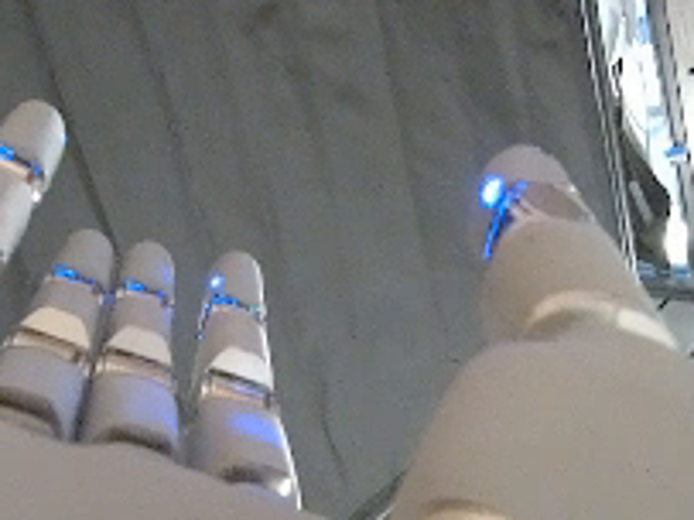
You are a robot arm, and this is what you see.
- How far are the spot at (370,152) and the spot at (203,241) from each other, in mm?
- Approx. 248 mm.
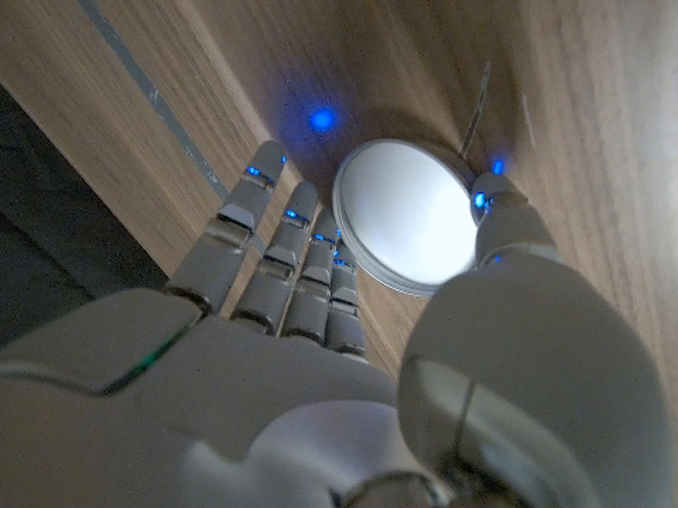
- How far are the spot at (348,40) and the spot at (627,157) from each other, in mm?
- Approx. 110 mm.
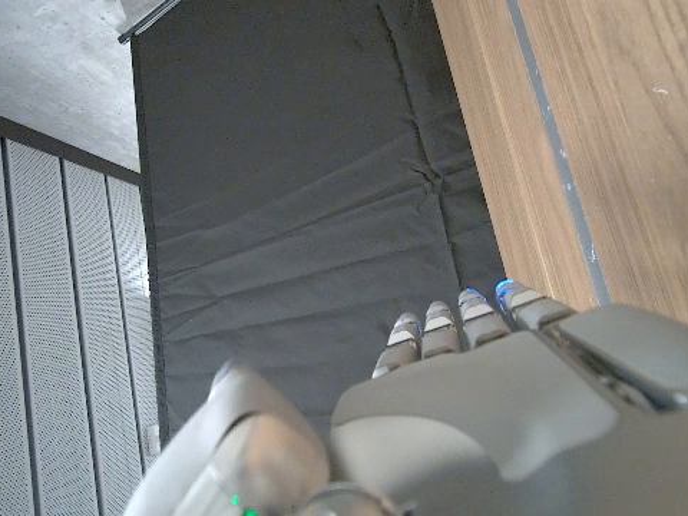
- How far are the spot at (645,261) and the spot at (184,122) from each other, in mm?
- Approx. 888 mm.
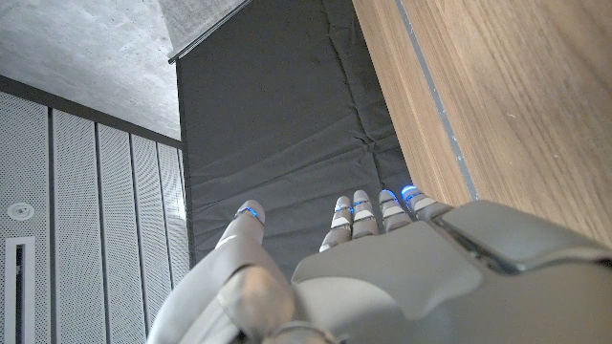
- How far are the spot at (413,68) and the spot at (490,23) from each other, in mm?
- Approx. 170 mm.
